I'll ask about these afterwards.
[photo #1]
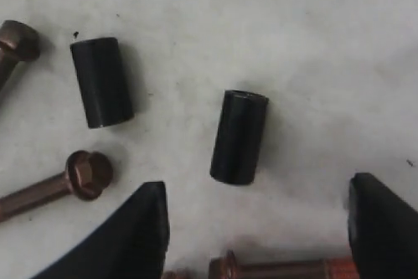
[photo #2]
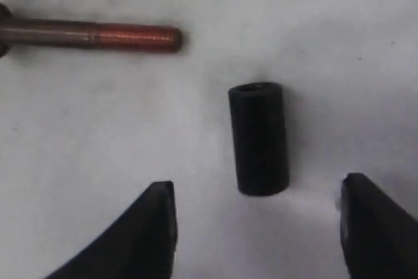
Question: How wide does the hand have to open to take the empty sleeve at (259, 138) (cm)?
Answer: Approximately 1.7 cm

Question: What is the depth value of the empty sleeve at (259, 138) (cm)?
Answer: Approximately 12.6 cm

